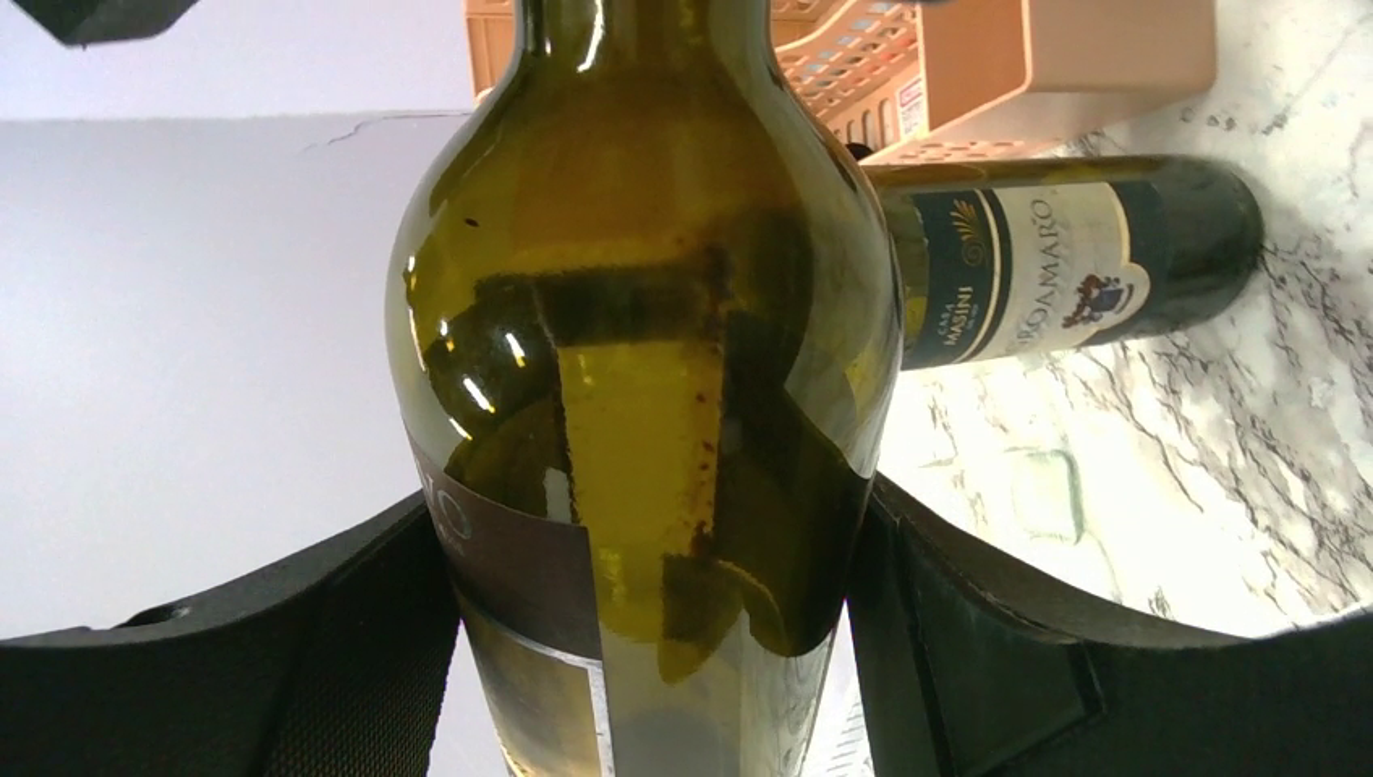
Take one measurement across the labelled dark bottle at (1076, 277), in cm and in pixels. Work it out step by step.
Actual size: about 6.9 cm
Endpoints: (1060, 158), (1086, 346)
Size in pixels = sqrt((1086 - 1060)^2 + (346 - 158)^2) = 190 px
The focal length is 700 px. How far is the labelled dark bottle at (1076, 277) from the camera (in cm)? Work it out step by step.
Depth = focal length * actual size / size in pixels = 700 * 6.9 / 190 = 25.4 cm
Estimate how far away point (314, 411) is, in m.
0.622
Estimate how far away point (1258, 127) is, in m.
0.259
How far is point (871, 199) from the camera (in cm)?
8.8
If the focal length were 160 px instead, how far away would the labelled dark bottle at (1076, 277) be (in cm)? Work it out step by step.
Depth = focal length * actual size / size in pixels = 160 * 6.9 / 190 = 5.8 cm
